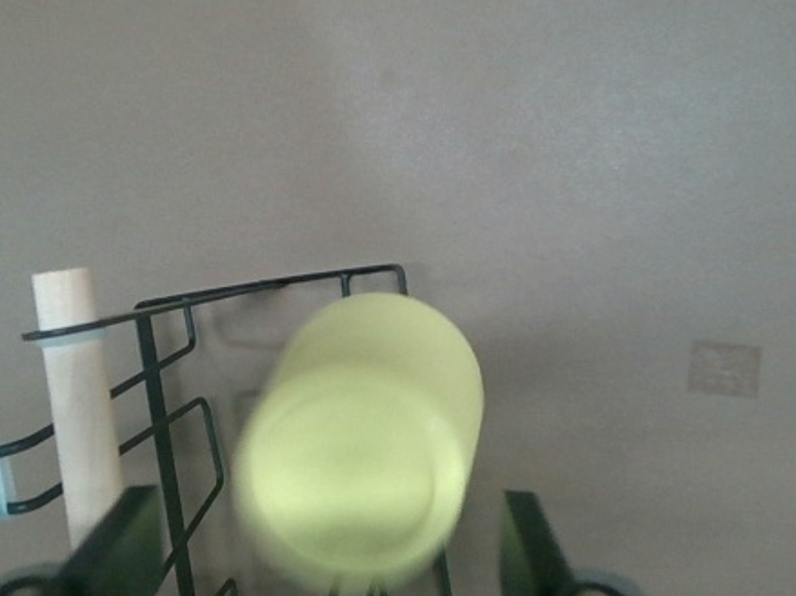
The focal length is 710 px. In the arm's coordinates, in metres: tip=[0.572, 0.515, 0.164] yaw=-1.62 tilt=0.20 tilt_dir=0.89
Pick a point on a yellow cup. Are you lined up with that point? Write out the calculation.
Yellow cup: pixel (355, 453)
Where the gripper would land: (336, 516)
Error right in the image ≈ 0.006 m
Error up in the image ≈ 0.016 m
Image right, in the arm's axes = (cos(yaw), sin(yaw)) = (cos(-1.62), sin(-1.62)) = (-0.049, -0.999)
Image up, in the arm's axes = (-sin(yaw), cos(yaw)) = (0.999, -0.049)
Move = error right × image right + error up × image up = 0.006 × (-0.049, -0.999) + 0.016 × (0.999, -0.049) = (0.016, -0.007) m
Goal = tip + move = (0.572, 0.515) + (0.016, -0.007) = (0.588, 0.508) m
Length of the move = √(0.016² + (-0.007)²) = 0.017 m
Lined up (within 0.02 m)? 0.017 < 0.02, so yes
